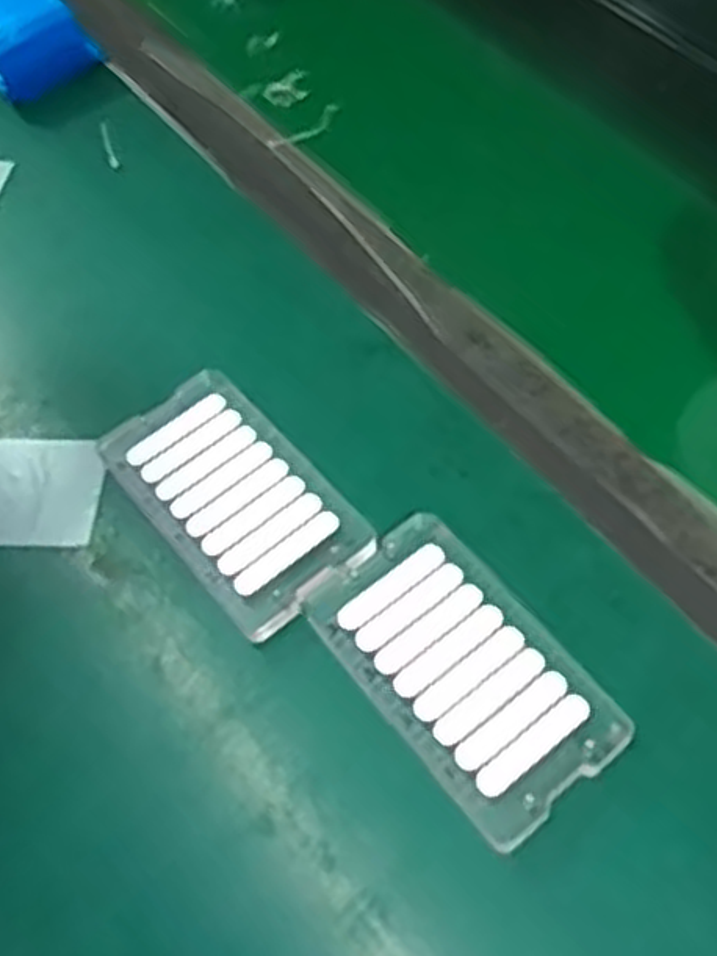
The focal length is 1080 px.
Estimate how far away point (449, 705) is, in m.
0.416
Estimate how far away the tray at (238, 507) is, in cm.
47.2
